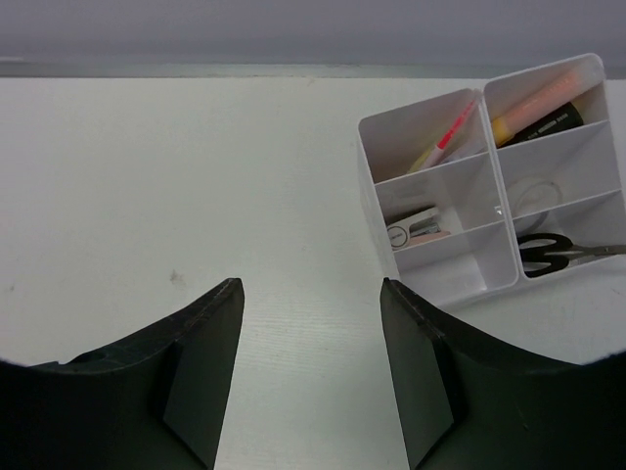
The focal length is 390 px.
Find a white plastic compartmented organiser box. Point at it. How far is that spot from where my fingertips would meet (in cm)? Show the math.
Where the fingertips would meet: at (309, 287), depth ≈ 14.9 cm
White plastic compartmented organiser box: at (479, 195), depth ≈ 33.0 cm
Forward = object depth - fingertip depth = 33.0 - 14.9 = 18.1 cm
Right of the fingertips ≈ 14.6 cm
Down from the fingertips ≈ -5.4 cm
Total distance = sqrt(forward^2 + right^2 + down^2) = sqrt(18.1^2 + 14.6^2 + (-5.4)^2) = 23.9 cm
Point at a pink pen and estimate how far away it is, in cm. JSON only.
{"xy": [435, 156], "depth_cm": 32.4}
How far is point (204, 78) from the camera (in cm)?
48.6
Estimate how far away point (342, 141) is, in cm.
43.9
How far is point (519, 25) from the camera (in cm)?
41.0
